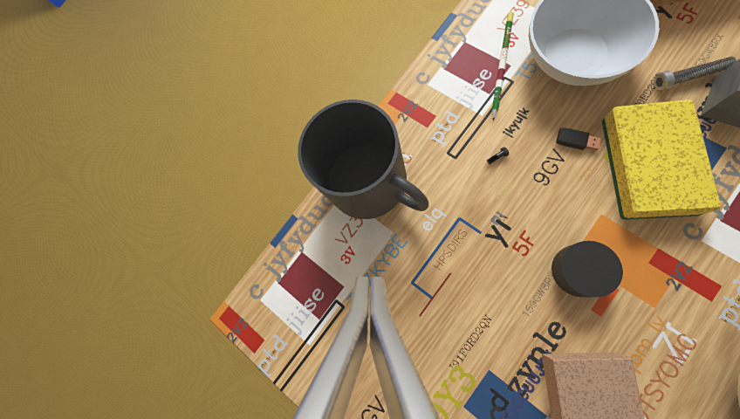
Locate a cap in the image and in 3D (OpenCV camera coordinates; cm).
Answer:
[587,270], at (19.1, 5.3, 31.6)

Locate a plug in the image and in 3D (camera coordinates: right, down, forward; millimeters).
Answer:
(577, 139), at (210, -71, 363)

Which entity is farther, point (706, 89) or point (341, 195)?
point (706, 89)

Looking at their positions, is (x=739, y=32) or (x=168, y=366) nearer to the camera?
(x=739, y=32)

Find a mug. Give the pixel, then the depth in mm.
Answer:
(357, 160), 404 mm

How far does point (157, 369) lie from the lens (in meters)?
1.169

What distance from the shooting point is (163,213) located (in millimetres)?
1303

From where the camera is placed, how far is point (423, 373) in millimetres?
345

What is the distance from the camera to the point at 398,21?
1.324m

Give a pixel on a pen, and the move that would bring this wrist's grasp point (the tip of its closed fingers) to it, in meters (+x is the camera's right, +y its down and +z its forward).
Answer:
[502,65], offset (0.147, -0.195, 0.252)

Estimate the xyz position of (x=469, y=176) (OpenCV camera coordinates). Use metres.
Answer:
(0.106, -0.035, 0.382)

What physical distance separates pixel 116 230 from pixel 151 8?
97.4 centimetres

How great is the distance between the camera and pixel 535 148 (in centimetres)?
37.7

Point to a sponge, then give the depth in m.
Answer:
(659, 161), 0.328 m

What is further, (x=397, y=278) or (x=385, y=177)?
(x=397, y=278)

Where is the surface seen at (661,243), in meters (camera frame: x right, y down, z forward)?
(0.273, 0.031, 0.336)

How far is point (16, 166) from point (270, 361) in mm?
1775

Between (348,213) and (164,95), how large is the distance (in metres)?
1.397

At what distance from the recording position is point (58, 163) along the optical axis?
1441mm

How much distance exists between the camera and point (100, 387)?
118.8cm

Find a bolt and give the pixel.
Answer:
(498,155)

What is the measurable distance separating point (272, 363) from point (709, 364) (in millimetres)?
399

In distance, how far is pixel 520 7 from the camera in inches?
16.49
